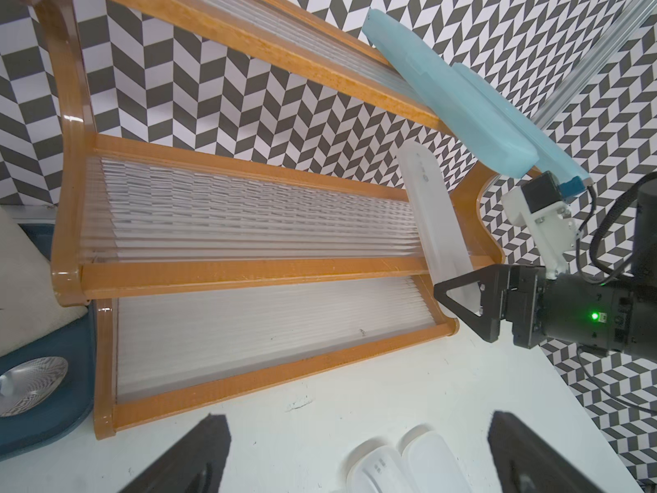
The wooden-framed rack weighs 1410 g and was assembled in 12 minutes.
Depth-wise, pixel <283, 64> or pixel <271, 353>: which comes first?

Pixel <283, 64> is nearer the lens.

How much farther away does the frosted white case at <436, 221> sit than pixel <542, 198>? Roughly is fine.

Close to 8 centimeters.

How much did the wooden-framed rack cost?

I can't tell what the rack cost from the photo.

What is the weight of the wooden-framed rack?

1410 g

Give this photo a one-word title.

Rack

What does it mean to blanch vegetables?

Boil briefly, then cool in ice water

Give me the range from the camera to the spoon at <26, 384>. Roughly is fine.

The spoon at <26, 384> sits about 23 centimeters away.

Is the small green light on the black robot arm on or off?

The small green light is on.

